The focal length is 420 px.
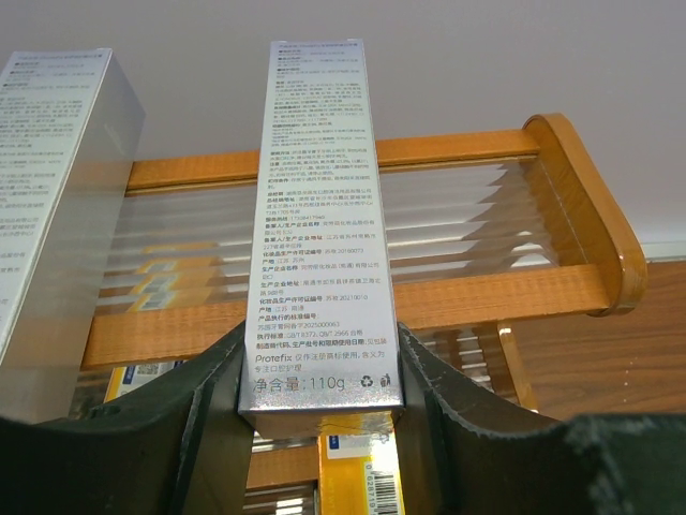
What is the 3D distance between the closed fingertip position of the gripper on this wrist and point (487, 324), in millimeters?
68

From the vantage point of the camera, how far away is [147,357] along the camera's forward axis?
156mm

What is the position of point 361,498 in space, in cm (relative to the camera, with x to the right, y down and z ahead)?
(0.6, 12.2, 21.3)

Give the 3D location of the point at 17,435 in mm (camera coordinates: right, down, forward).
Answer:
(-32, 17, 39)

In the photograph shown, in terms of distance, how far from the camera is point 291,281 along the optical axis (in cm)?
12.6

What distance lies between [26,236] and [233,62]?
0.21m

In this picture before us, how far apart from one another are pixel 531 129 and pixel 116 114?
202 millimetres

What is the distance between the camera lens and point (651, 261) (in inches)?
20.47

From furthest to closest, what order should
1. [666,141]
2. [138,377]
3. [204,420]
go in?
[666,141]
[138,377]
[204,420]

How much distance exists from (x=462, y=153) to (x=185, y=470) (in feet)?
0.60

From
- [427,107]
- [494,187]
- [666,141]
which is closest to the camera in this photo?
[494,187]

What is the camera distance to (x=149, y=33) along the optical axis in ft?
0.89

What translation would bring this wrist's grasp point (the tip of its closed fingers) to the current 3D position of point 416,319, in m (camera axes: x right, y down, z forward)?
(0.034, -0.002, 0.016)

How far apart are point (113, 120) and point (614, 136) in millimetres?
404

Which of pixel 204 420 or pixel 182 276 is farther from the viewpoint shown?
pixel 182 276

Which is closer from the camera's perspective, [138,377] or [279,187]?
[279,187]

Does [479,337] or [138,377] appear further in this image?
[479,337]

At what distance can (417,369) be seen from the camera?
0.10 m

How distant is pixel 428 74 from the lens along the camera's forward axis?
12.34 inches

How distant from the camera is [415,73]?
0.31 metres

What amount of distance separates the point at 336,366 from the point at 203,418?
4.0 centimetres

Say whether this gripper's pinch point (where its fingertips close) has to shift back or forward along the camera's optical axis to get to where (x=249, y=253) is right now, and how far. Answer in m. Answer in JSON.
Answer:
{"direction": "forward", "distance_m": 0.033}

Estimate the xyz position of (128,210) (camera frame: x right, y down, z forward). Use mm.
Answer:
(-103, -23, 193)

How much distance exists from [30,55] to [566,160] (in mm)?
247

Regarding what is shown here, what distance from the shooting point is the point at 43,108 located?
0.547ft

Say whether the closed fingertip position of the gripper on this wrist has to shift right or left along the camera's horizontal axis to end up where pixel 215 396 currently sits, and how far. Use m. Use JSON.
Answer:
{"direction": "left", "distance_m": 0.021}

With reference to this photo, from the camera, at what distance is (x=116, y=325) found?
16.1 cm
